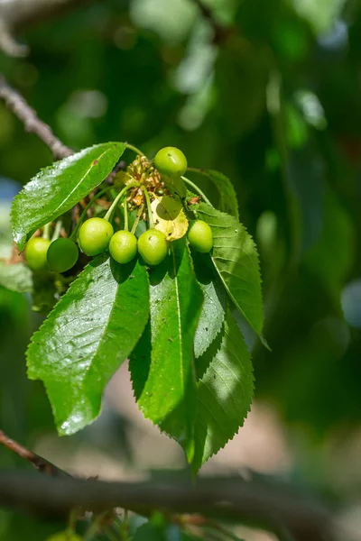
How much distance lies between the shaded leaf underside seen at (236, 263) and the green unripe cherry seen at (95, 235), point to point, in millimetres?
58
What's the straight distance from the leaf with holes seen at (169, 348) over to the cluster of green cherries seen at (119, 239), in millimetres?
46
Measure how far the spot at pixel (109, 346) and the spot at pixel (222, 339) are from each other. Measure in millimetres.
52
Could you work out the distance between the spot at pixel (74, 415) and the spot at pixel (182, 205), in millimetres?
97
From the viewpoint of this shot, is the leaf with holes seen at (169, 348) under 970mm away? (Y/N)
Y
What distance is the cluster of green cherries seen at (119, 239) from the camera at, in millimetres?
405
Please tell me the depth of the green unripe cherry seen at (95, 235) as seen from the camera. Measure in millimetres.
404
